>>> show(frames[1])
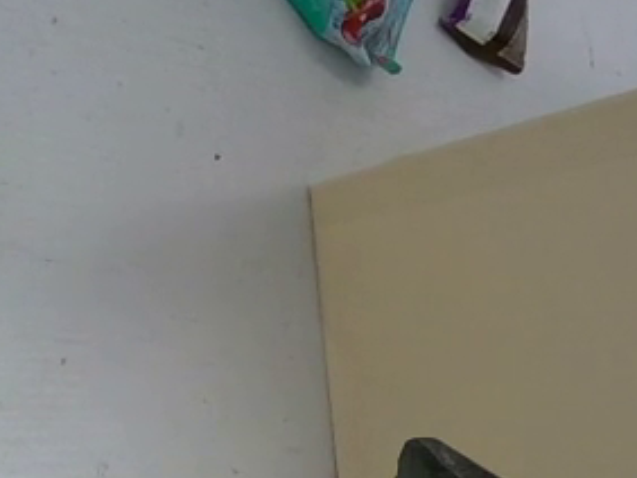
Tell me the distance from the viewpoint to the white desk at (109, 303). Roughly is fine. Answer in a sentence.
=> The camera's distance to the white desk at (109, 303) comes out to 35 cm.
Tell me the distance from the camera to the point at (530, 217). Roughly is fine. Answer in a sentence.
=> The camera is separated from the point at (530, 217) by 35 cm.
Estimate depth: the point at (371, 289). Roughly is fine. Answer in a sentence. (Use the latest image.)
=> The point at (371, 289) lies at roughly 41 cm from the camera.
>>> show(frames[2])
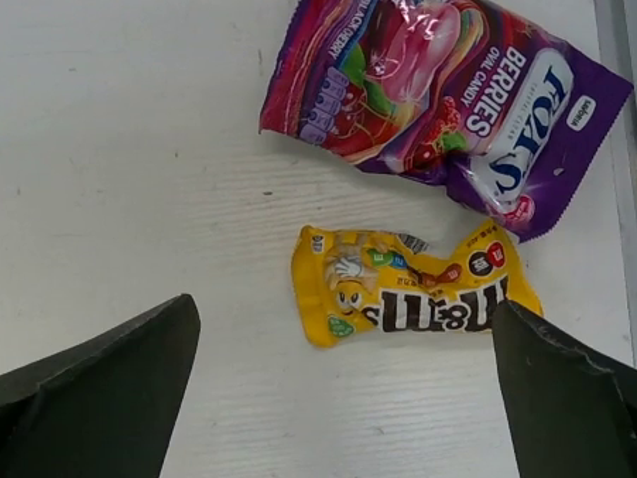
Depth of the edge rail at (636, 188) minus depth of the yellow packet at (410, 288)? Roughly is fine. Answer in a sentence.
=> The camera's distance to the edge rail at (636, 188) is greater than its distance to the yellow packet at (410, 288) by 5 cm.
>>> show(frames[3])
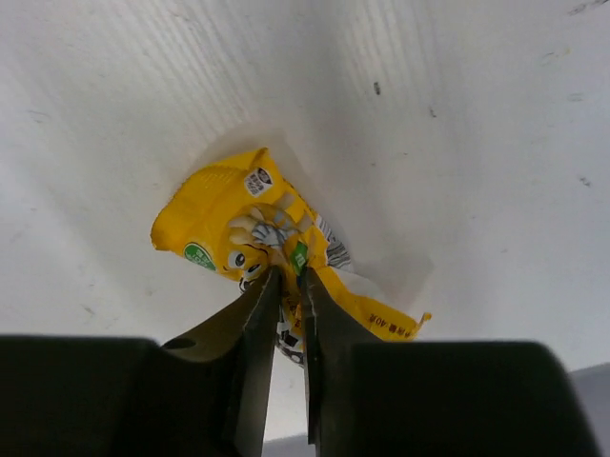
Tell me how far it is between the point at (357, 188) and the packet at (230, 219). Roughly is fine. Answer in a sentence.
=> Measured point to point, the point at (357, 188) and the packet at (230, 219) are 5 cm apart.
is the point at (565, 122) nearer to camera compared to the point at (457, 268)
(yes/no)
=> Yes
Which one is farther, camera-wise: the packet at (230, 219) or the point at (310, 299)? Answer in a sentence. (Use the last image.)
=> Between the packet at (230, 219) and the point at (310, 299), the more distant from the lens is the packet at (230, 219).
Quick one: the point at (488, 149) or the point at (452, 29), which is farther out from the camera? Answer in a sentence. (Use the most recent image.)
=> Depth comparison of the point at (452, 29) and the point at (488, 149): the farther is the point at (488, 149).
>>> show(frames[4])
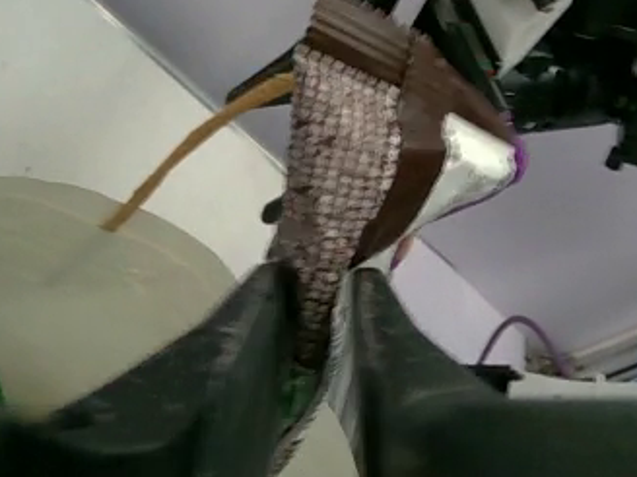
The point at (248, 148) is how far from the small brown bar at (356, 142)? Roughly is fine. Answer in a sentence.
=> The segment joining the small brown bar at (356, 142) and the point at (248, 148) has a length of 61 cm.
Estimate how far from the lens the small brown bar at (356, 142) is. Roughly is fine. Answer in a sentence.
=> The small brown bar at (356, 142) sits 14 cm from the camera.
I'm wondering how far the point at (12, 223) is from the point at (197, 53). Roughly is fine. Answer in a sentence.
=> Taking depth into account, the point at (197, 53) and the point at (12, 223) are 54 cm apart.
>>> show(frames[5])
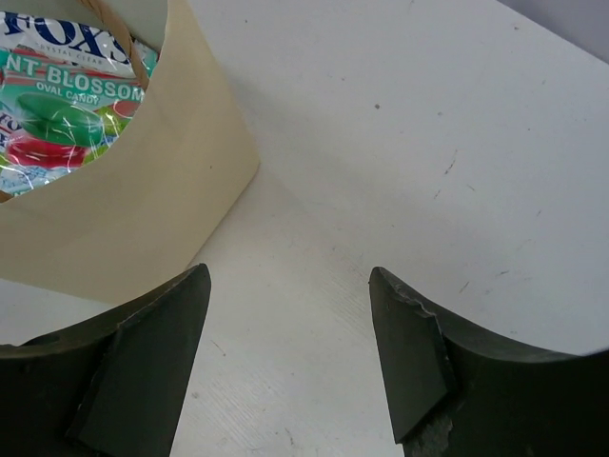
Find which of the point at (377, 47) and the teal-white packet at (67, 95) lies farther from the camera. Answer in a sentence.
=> From the camera's viewpoint, the farther of the point at (377, 47) and the teal-white packet at (67, 95) is the point at (377, 47).
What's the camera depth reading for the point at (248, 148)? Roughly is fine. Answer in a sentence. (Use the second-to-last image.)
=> The point at (248, 148) appears at a camera distance of 74 cm.
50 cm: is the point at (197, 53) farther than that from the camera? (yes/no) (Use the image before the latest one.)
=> Yes
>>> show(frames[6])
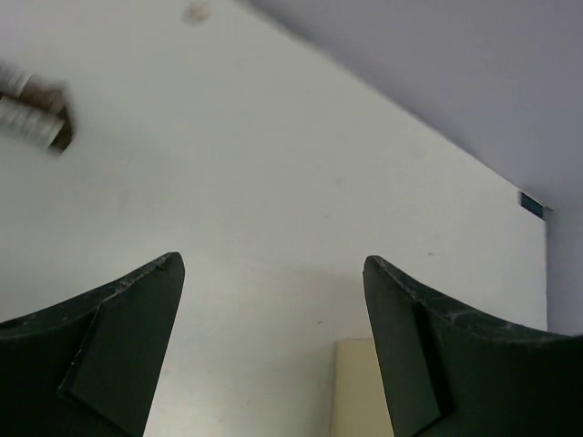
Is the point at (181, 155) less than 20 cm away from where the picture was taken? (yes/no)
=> No
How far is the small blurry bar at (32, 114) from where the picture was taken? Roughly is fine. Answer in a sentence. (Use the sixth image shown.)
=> The small blurry bar at (32, 114) sits 30 cm from the camera.
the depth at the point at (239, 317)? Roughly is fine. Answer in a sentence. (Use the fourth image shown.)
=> Seen from the camera, the point at (239, 317) lies at a depth of 11 cm.
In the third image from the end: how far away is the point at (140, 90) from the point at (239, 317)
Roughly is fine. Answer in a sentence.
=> Measured point to point, the point at (239, 317) and the point at (140, 90) are 60 cm apart.
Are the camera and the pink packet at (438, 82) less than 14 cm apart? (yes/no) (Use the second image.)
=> No
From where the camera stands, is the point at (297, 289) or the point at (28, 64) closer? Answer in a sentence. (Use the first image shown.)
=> Between the point at (297, 289) and the point at (28, 64), the one that comes first in depth is the point at (28, 64).
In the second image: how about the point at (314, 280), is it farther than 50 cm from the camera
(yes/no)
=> No
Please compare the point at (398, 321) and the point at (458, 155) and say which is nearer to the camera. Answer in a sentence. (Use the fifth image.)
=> From the camera's viewpoint, the closer of the point at (398, 321) and the point at (458, 155) is the point at (398, 321).
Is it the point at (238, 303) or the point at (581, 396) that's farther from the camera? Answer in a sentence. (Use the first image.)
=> In terms of distance to the camera, between the point at (238, 303) and the point at (581, 396) the larger belongs to the point at (238, 303).
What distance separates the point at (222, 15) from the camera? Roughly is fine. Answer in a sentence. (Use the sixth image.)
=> The point at (222, 15) sits 42 cm from the camera.
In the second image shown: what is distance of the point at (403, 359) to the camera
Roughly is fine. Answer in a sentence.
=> The scene depth at the point at (403, 359) is 29 cm.
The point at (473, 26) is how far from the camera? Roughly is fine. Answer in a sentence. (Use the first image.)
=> Measured from the camera, the point at (473, 26) is 53 cm away.
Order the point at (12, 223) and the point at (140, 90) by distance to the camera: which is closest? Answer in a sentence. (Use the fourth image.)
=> Of the point at (12, 223) and the point at (140, 90), nearest the camera position is the point at (12, 223).
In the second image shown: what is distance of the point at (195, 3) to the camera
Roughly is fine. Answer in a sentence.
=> The point at (195, 3) sits 30 cm from the camera.
